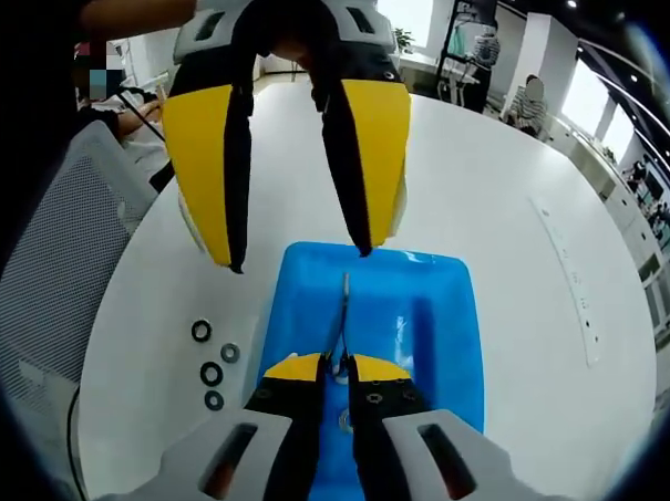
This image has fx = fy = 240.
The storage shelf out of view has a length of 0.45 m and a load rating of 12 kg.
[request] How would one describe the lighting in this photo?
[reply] Bright indoor lighting.
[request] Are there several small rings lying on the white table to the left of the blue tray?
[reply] Yes, there are.
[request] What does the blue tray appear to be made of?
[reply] The blue tray appears to be made of plastic.
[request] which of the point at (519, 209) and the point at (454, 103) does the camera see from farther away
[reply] Probably the point at (454, 103).
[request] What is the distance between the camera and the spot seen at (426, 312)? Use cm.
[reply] It's 17.2 cm away.
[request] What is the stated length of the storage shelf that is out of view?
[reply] 0.45 m
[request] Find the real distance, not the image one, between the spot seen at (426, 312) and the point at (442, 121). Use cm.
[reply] About 47.6 cm apart.
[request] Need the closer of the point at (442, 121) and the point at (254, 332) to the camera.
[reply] That's the point at (254, 332).
